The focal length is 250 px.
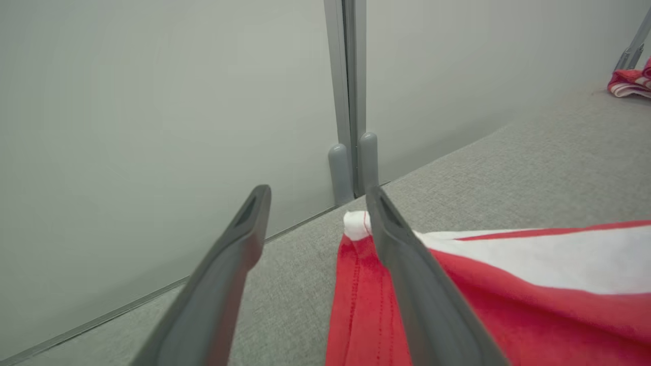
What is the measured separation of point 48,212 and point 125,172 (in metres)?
0.116

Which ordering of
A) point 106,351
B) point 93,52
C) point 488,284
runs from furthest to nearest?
1. point 93,52
2. point 106,351
3. point 488,284

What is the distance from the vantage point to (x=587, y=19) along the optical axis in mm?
576

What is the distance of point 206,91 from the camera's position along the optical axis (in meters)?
0.328

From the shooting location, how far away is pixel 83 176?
0.318m

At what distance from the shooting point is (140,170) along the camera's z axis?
34.5cm

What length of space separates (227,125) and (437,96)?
411 mm

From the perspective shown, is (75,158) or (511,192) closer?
(511,192)

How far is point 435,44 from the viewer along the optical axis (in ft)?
1.444

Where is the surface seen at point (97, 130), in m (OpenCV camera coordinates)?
(-0.281, -0.054, 0.298)

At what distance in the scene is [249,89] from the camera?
0.350 metres

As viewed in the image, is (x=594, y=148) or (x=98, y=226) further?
(x=98, y=226)

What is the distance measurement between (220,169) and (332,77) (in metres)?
0.230

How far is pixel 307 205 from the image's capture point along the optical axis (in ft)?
1.692

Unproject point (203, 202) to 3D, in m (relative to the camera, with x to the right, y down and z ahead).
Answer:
(-0.204, 0.047, 0.414)

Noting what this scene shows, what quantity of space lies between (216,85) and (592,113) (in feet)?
1.469

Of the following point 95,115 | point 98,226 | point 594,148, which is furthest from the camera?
point 98,226

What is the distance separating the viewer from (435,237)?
0.171m

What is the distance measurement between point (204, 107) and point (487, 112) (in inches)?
24.71

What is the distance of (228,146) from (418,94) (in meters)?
0.365

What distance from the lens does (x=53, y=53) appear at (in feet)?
0.800

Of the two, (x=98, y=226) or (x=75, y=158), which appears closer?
(x=75, y=158)

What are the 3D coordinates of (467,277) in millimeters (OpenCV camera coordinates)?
(82, 60, 142)
